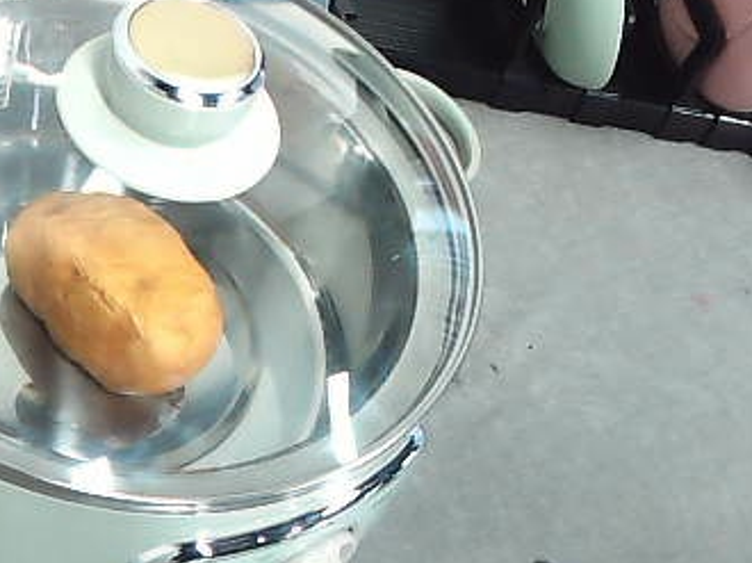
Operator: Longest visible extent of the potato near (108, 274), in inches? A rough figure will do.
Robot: 3in
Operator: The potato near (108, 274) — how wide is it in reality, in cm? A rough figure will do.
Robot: 6cm
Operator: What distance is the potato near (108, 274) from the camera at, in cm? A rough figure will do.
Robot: 37cm
